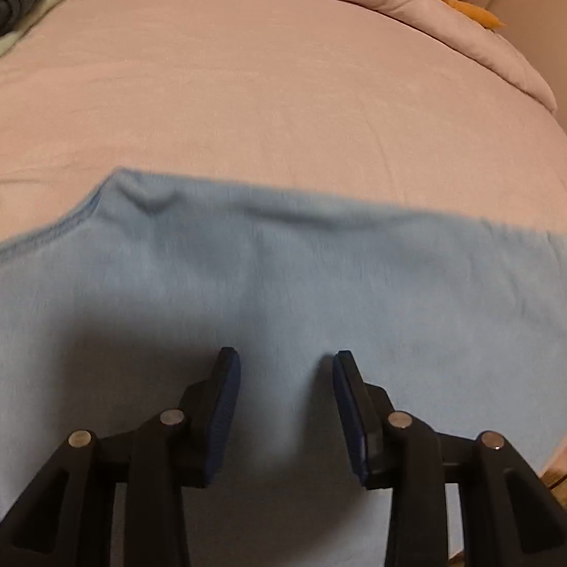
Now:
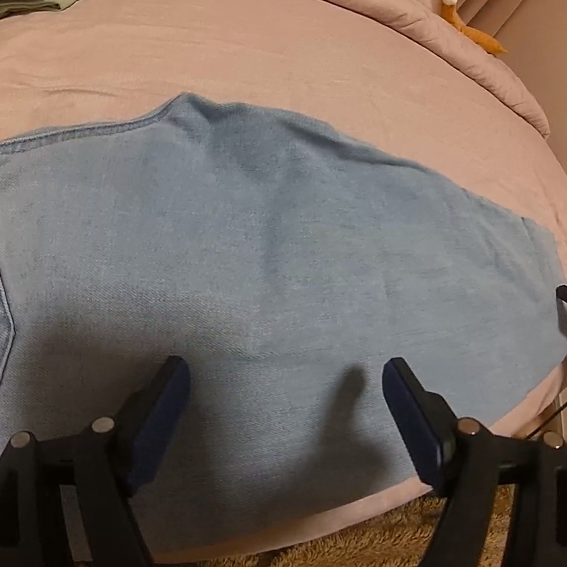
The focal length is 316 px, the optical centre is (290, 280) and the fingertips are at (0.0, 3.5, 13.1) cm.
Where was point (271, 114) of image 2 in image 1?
[222, 185]
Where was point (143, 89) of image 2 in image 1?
[74, 164]
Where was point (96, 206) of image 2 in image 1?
[35, 363]
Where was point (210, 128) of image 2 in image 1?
[149, 219]
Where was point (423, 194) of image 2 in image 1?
[440, 253]
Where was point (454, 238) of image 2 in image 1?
[475, 300]
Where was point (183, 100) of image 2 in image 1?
[112, 186]
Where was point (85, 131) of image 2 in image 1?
[8, 252]
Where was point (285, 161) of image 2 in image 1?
[247, 237]
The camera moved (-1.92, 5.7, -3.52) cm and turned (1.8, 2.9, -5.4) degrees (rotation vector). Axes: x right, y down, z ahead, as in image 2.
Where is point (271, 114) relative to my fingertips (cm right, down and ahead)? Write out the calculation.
In image 1: (222, 185)
Lens distortion: too large to triangulate
Depth by eye ~ 16.2 cm
Right of the camera ~ -1.0 cm
Down from the camera ~ -9.4 cm
From the fingertips = (right, down, depth) - fingertips = (-1.0, -9.4, 16.2) - (0.0, 3.5, 13.1) = (-1.0, -12.9, 3.1) cm
Is that point where the fingertips would close? no
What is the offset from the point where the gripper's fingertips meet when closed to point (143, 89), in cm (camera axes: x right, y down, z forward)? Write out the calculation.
In image 1: (74, 164)
Lens distortion: too large to triangulate
Depth by eye ~ 16.6 cm
Right of the camera ~ -9.8 cm
Down from the camera ~ -12.7 cm
From the fingertips = (right, down, depth) - fingertips = (-9.8, -12.7, 16.6) - (0.0, 3.5, 13.1) = (-9.8, -16.2, 3.5) cm
Is that point where the fingertips would close? no
